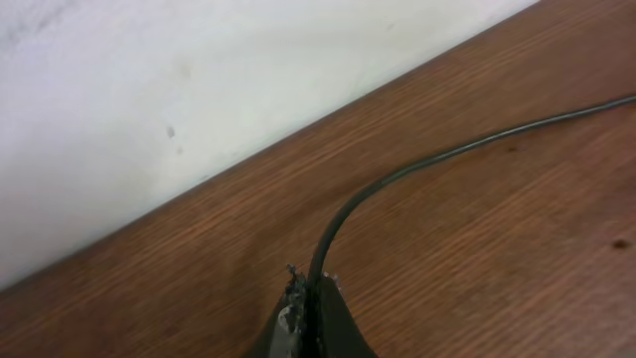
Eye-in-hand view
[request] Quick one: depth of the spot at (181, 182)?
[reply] 16.3 cm
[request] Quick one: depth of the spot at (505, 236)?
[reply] 13.0 cm
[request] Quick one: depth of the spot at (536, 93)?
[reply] 16.4 cm
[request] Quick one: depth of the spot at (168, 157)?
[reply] 14.8 cm
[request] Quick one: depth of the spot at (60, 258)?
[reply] 15.7 cm
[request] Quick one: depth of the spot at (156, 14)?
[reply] 10.4 cm
